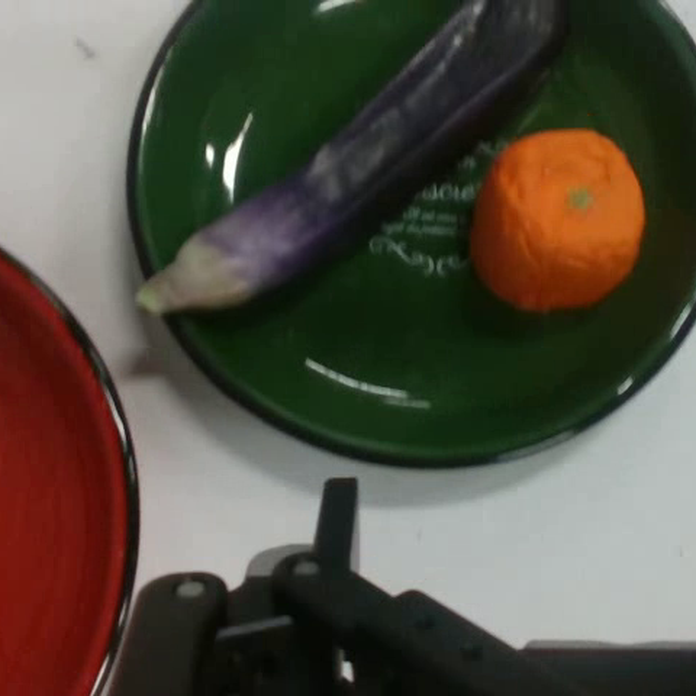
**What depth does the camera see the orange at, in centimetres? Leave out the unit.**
30.1

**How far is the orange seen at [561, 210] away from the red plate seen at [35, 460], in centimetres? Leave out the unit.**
20.9

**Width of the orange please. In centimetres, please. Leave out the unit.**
5.9

